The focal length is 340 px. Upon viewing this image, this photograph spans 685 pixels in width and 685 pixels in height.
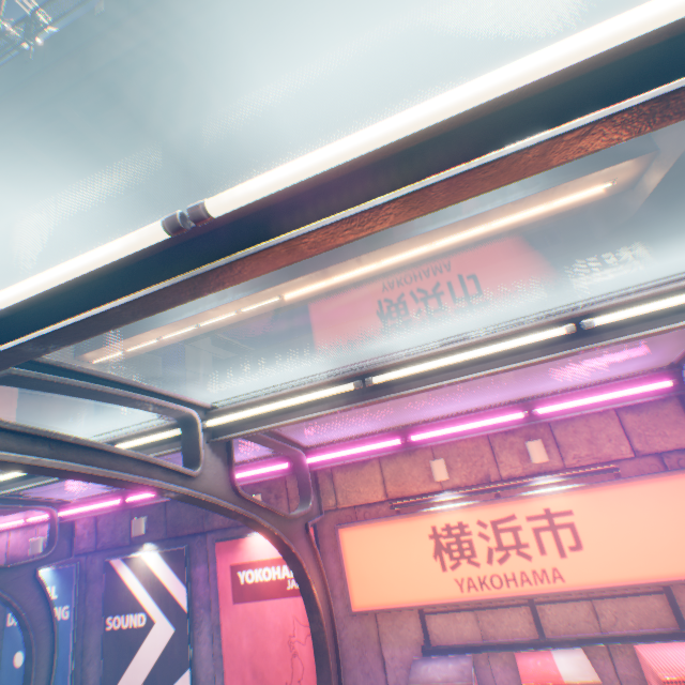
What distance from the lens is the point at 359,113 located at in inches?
384

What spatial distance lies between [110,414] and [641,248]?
102ft

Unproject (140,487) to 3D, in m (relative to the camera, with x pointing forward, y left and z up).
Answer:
(3.61, 2.13, -1.53)

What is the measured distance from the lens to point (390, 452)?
22.6 ft

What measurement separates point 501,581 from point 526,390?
12.1 feet

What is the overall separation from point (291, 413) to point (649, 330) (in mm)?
4018

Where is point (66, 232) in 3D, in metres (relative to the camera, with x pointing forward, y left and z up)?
(12.52, 10.08, 4.01)

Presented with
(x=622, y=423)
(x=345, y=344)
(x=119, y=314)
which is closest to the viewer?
(x=119, y=314)

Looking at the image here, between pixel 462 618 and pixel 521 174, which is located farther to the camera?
pixel 462 618

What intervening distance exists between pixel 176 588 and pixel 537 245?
32.5 metres

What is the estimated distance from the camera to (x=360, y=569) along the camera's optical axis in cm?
715

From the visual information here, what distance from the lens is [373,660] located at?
692 cm

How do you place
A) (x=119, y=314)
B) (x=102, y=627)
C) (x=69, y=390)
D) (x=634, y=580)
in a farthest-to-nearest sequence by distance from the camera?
(x=102, y=627) > (x=634, y=580) > (x=69, y=390) > (x=119, y=314)

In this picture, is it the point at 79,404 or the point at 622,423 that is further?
the point at 79,404

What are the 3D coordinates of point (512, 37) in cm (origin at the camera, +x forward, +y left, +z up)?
(880, -436, 783)

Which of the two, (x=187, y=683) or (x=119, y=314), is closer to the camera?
(x=119, y=314)

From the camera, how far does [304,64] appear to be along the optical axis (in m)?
8.84

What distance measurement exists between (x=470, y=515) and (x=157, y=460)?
5.89 m

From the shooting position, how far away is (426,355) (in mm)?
4098

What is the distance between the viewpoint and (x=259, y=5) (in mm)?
7664

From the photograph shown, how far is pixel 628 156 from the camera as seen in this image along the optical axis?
12398 millimetres

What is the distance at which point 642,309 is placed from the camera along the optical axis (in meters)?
3.34

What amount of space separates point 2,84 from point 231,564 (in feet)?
46.3
